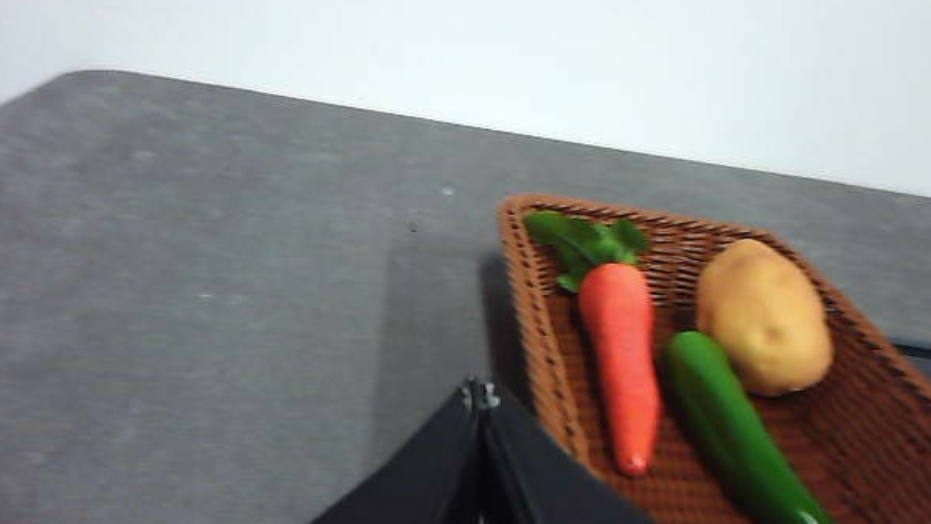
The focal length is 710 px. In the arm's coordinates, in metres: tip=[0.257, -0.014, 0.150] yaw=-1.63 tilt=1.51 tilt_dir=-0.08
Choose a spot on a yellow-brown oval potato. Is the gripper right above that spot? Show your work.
Yellow-brown oval potato: at (765, 316)
Spot straight below the gripper: below the image
Error right in the image ≈ 0.160 m
Error up in the image ≈ 0.207 m
Image right, in the arm's axes = (cos(yaw), sin(yaw)) = (cos(-1.63), sin(-1.63)) = (-0.059, -0.998)
Image up, in the arm's axes = (-sin(yaw), cos(yaw)) = (0.998, -0.059)
Move = error right × image right + error up × image up = 0.160 × (-0.059, -0.998) + 0.207 × (0.998, -0.059) = (0.197, -0.172) m
Goal = tip + move = (0.257, -0.014) + (0.197, -0.172) = (0.454, -0.186) m
Distance to move = √(0.197² + (-0.172)²) = 0.262 m
Lined up (within 0.02 m)? 0.262 ≥ 0.02, so no
